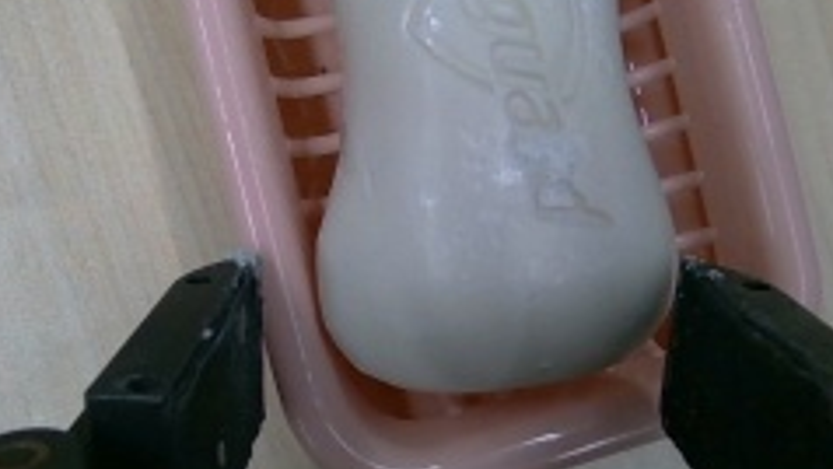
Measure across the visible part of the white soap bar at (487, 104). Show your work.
Real size ~ 3.8 cm
Edges: (346, 117), (628, 92)
Size in pixels = sqrt((628 - 346)**2 + (117 - 92)**2) = 283 px
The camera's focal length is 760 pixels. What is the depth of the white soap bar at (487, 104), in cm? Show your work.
Depth = focal length * real size / size in pixels = 760 * 3.8 / 283 = 10.2 cm
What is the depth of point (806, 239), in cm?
12.0
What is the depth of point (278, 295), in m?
0.106
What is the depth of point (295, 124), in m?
0.115
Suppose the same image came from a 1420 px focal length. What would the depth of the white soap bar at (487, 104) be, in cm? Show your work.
Depth = focal length * real size / size in pixels = 1420 * 3.8 / 283 = 19.1 cm
